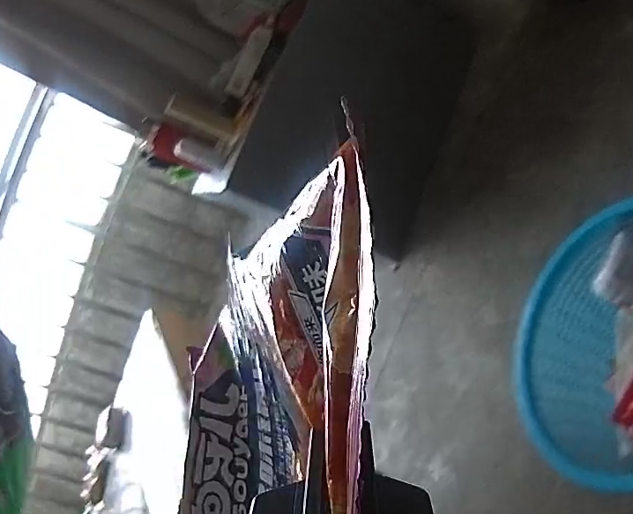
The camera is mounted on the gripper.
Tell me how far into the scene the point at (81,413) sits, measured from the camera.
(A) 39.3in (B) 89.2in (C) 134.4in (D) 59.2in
(B) 89.2in
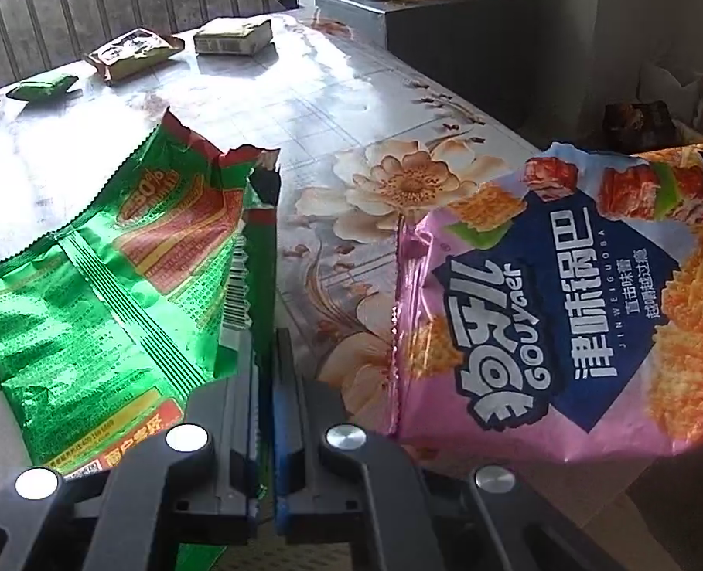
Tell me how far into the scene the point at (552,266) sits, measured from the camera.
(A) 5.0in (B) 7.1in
(B) 7.1in
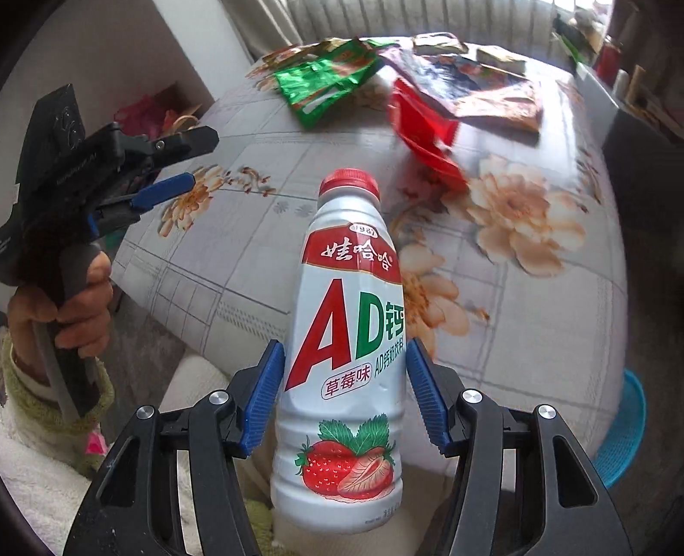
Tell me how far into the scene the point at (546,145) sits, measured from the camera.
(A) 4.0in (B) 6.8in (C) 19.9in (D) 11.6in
(B) 6.8in
